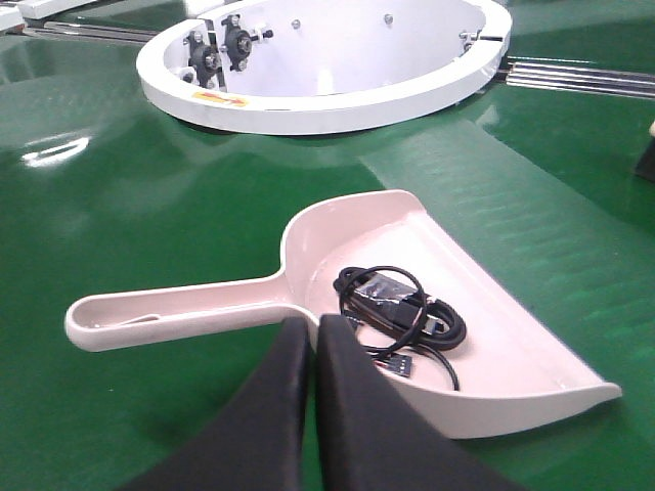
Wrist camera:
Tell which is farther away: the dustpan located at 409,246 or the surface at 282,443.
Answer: dustpan located at 409,246
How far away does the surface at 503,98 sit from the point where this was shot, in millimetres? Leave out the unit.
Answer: 658
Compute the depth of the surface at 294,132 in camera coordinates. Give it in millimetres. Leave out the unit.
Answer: 606
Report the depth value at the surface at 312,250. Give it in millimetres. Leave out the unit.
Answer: 399
